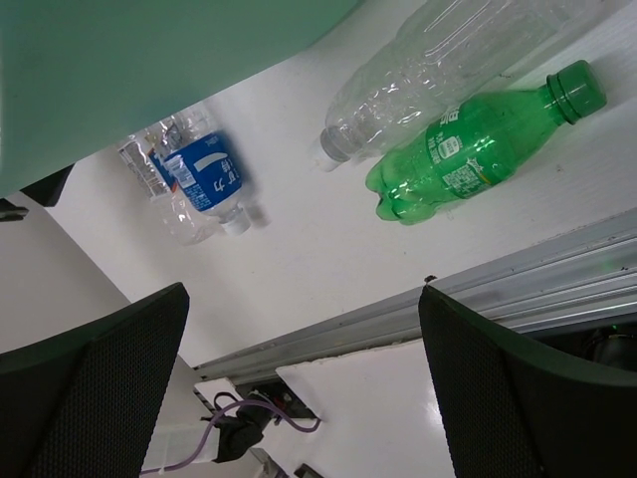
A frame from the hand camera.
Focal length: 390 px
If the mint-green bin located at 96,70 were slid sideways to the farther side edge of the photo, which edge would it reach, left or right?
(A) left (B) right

(B)

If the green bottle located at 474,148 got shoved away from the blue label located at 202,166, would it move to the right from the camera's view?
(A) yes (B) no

(A)

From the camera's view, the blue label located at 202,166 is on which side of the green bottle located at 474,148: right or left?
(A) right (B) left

(B)

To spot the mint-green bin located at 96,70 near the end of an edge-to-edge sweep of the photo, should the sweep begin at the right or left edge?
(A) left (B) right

(B)

